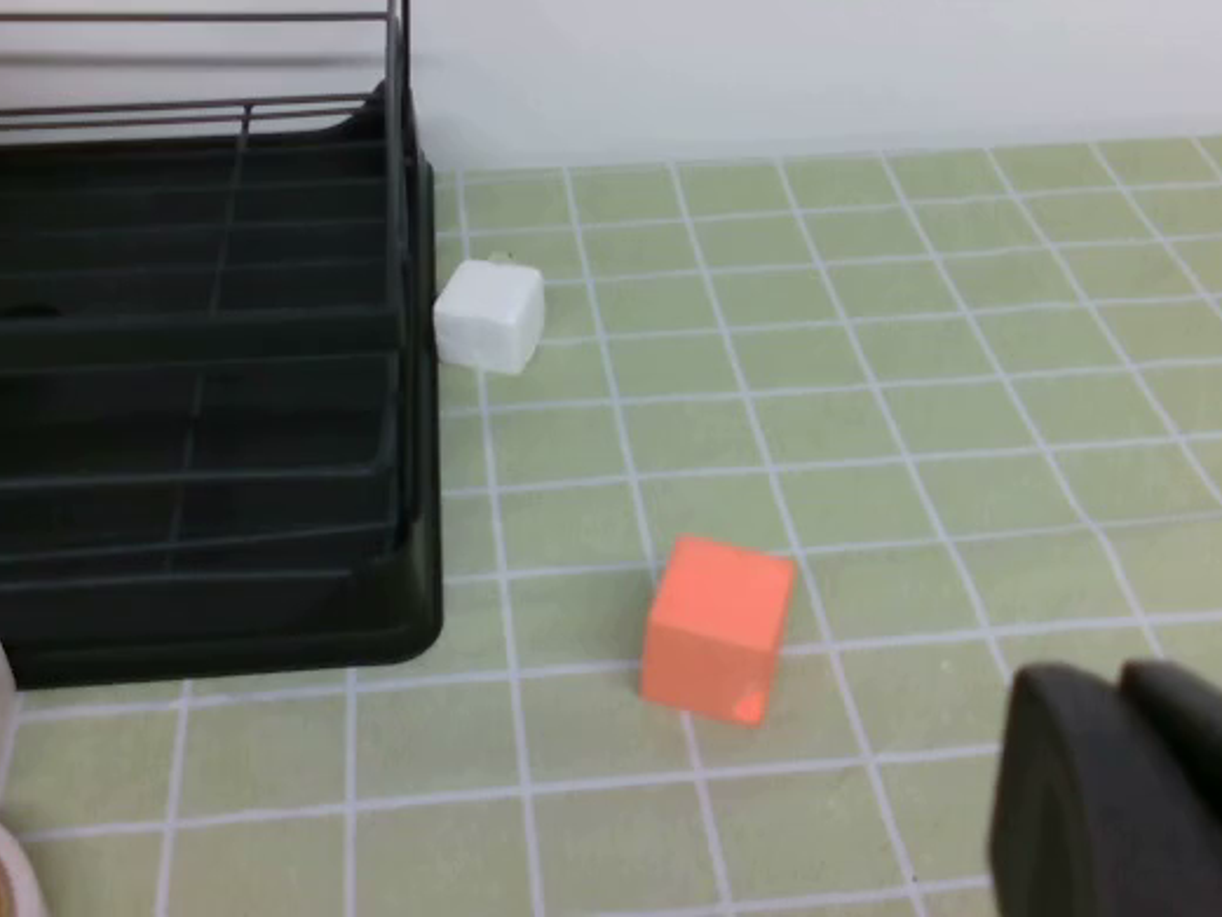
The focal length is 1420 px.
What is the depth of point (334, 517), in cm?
44.3
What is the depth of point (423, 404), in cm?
50.1
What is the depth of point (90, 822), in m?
0.397
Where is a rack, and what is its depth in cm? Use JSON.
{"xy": [144, 470], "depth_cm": 48.8}
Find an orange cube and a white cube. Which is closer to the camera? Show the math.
Orange cube: pixel (718, 625), depth ≈ 41.1 cm
White cube: pixel (489, 317), depth ≈ 54.5 cm
Compare the depths: 41.1 < 54.5
Answer: orange cube
